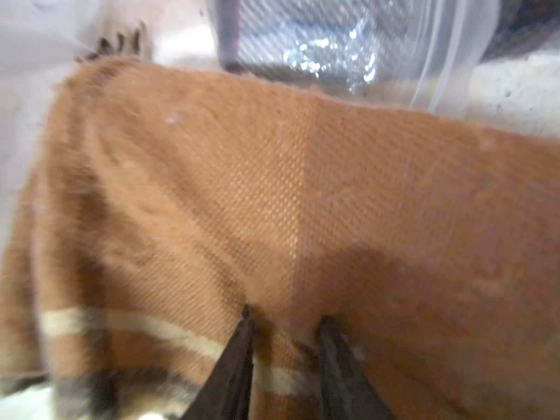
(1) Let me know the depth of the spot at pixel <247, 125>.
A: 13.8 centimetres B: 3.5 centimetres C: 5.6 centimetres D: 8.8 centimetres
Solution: D
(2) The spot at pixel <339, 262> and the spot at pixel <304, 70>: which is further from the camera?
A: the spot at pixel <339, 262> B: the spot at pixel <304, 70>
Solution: B
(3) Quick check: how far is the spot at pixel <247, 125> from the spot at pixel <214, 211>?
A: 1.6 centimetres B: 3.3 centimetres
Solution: B
